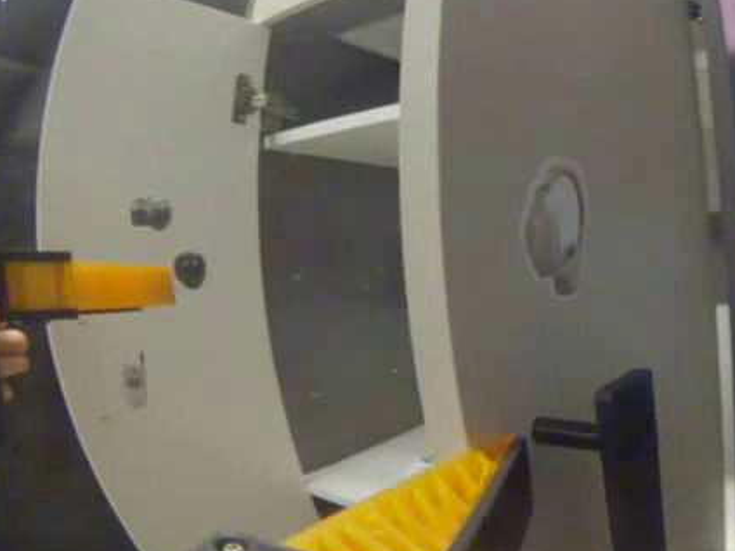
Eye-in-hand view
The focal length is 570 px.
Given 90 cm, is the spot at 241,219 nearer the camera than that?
Yes

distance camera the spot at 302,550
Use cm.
10.4 cm

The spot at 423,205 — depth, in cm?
14.6 cm

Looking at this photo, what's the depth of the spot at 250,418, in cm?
60.1 cm

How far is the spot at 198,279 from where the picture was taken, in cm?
56.9 cm

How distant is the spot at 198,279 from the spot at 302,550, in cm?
49.5 cm

